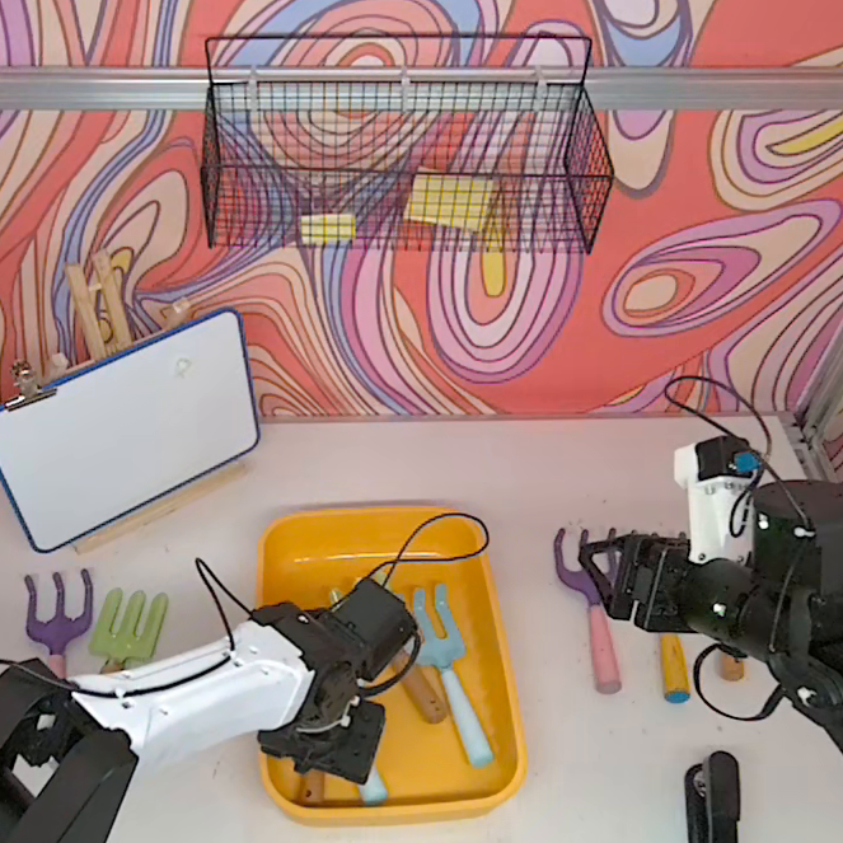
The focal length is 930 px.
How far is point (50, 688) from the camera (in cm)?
50.4
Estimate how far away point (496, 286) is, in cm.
111.9
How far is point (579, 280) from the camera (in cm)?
111.8
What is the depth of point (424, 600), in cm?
102.3
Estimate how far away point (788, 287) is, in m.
1.121
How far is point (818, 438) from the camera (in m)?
1.268
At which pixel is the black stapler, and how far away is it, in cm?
(713, 783), 86.6 cm
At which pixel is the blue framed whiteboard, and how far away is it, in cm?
(60, 453), 92.8 cm
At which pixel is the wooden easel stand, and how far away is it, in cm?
(99, 293), 92.3 cm
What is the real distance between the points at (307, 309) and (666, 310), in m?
0.443
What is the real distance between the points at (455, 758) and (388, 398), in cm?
51.2
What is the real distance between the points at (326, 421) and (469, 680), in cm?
43.9
